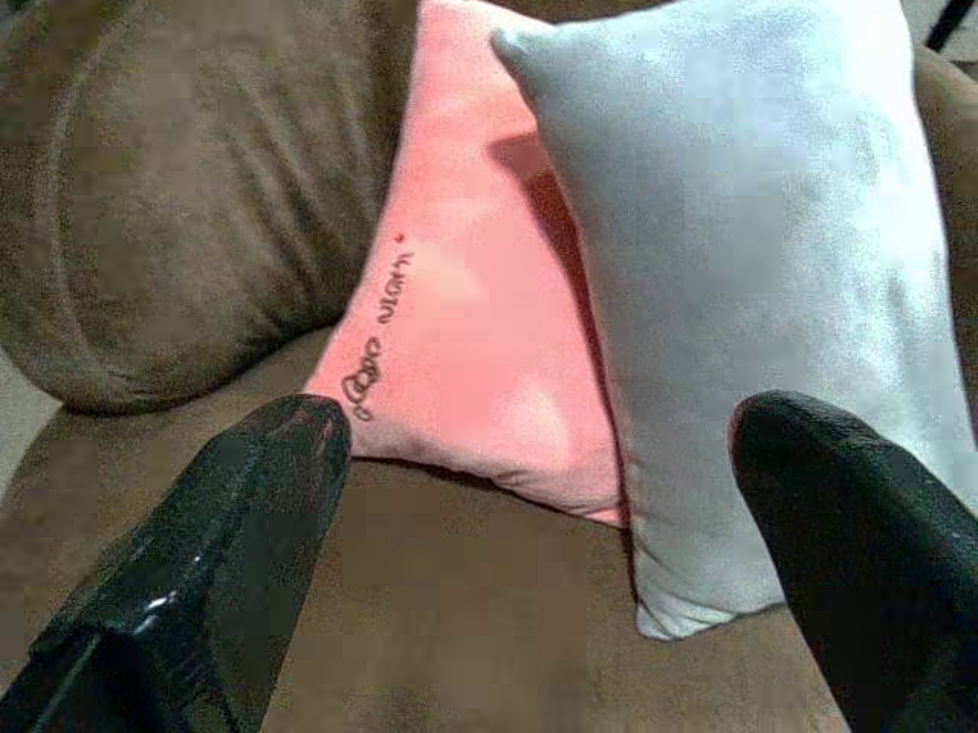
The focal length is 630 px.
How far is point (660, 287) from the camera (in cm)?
37.2
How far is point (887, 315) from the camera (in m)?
0.358
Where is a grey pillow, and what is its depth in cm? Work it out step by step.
Position in the image: (735, 141)
Endpoints: (601, 330), (945, 245)
Size in the image = sqrt((945 - 601)^2 + (330 - 245)^2) = 354 px
Actual size: about 21.3 cm
Distance = focal length * actual size / size in the image = 630 * 21.3 / 354 = 37.9 cm
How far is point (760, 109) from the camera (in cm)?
34.6
